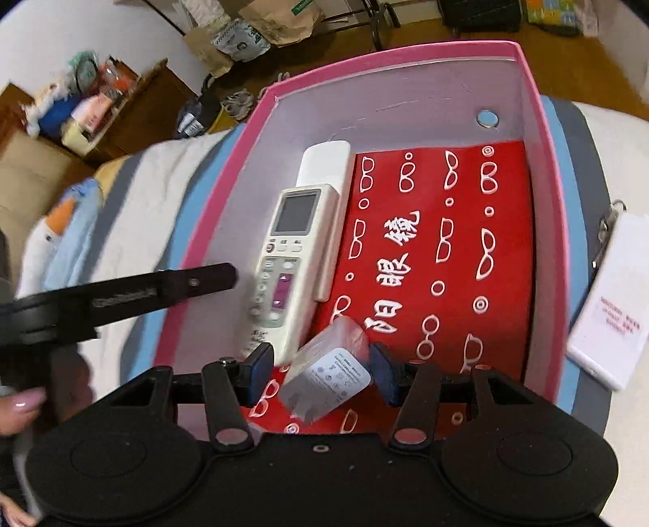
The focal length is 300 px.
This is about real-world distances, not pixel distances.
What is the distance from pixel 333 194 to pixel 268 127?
8.3 cm

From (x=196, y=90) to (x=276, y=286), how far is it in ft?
5.333

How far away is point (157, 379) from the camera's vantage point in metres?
0.077

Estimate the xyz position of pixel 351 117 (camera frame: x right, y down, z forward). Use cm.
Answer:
(2.6, -13.9, 23.0)

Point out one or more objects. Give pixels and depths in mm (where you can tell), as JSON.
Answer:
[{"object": "white card holder", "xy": [609, 300]}, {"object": "goose plush", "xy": [53, 239]}, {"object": "white AC remote", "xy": [292, 259], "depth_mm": 220}, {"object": "white charger plug", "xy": [326, 371], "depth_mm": 122}, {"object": "pink box", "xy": [283, 87], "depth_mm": 216}]

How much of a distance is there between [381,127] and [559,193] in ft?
0.590

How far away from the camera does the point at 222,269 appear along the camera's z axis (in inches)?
7.83

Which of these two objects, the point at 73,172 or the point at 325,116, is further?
the point at 73,172

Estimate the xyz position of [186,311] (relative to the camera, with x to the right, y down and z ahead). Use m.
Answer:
(-0.092, 0.021, 0.190)

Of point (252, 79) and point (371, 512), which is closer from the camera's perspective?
point (371, 512)

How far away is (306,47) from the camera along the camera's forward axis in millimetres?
1275

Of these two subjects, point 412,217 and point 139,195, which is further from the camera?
point 139,195

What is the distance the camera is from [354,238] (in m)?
0.238

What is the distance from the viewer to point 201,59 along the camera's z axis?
3.819 feet

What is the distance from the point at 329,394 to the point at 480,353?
0.292 ft

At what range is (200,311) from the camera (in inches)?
7.86

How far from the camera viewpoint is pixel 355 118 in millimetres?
230

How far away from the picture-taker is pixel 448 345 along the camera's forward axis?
164mm
